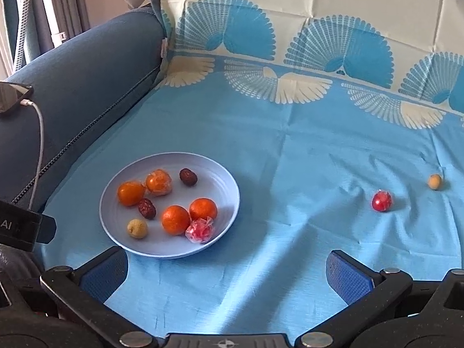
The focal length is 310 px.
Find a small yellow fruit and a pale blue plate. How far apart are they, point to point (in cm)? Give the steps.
Small yellow fruit: at (137, 228), depth ~ 36.6 cm
Pale blue plate: at (217, 184), depth ~ 44.0 cm
Difference in the image plane ~ 11.1 cm
Depth difference = 44.0 - 36.6 = 7.4 cm
Distance = sqrt(difference in the image plane**2 + depth difference**2) = sqrt(11.1**2 + 7.4**2) = 13.3 cm
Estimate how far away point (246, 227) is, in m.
0.396
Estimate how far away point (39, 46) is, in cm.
80.7
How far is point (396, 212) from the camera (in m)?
0.402
